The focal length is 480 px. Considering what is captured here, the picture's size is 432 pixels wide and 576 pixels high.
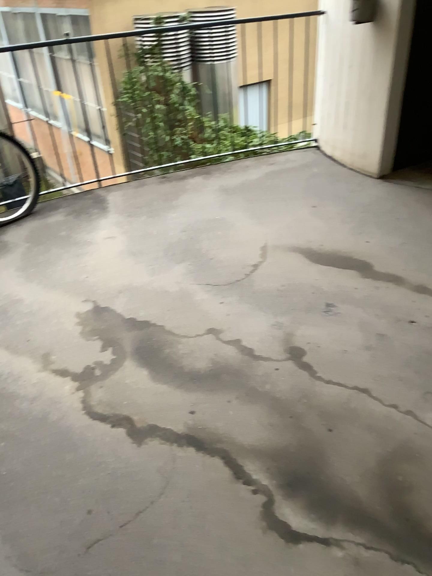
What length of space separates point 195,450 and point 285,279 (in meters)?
1.12

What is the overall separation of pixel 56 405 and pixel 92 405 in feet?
0.45

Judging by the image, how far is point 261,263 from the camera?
8.54 ft

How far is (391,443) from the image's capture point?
158 cm

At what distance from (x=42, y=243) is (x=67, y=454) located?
1654 millimetres

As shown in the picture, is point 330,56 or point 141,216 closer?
point 141,216

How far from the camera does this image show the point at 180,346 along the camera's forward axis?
2.06 metres

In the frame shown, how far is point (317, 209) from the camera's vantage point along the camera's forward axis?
313 cm

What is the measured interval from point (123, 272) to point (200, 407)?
1.08 metres

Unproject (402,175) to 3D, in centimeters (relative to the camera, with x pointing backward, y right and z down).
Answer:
(-350, 138, -78)

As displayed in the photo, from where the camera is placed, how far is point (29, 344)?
2.12 metres

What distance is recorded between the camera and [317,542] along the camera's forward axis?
133 centimetres

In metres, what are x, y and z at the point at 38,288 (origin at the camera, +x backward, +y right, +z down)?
(-2.51, -0.93, 0.03)

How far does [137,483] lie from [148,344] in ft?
2.23

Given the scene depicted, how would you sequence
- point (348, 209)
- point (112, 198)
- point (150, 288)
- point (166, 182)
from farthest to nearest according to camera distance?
point (166, 182) → point (112, 198) → point (348, 209) → point (150, 288)

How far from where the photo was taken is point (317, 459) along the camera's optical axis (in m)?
1.55

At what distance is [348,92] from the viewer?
138 inches

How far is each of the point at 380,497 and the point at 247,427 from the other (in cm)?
47

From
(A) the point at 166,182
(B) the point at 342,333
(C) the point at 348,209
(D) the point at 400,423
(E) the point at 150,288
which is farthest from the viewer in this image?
(A) the point at 166,182

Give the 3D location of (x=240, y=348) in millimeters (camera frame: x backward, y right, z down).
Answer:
(-2027, 109, 284)

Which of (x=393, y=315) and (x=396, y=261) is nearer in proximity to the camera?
(x=393, y=315)

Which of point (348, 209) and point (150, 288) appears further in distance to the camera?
point (348, 209)

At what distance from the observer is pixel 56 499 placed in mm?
1479
